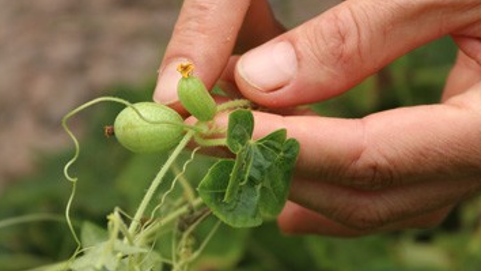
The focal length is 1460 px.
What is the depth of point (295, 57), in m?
0.48
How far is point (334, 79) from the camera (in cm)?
49.0
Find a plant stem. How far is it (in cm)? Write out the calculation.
Position in the image: (159, 181)
Opposite edges: (129, 229), (189, 131)
Size in the image = sqrt((189 - 129)^2 + (229 - 131)^2) = 115 px
Physical size: about 3.4 cm
Distance = focal length * physical size / size in the image = 1460 * 3.4 / 115 = 43.2 cm
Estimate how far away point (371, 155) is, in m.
0.49
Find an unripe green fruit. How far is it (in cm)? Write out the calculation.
Position in the image: (148, 127)
Opposite edges: (113, 127), (182, 128)
Size in the image = sqrt((182 - 113)^2 + (128 - 127)^2) = 69 px
Physical size: about 2.1 cm
Distance = focal length * physical size / size in the image = 1460 * 2.1 / 69 = 44.4 cm
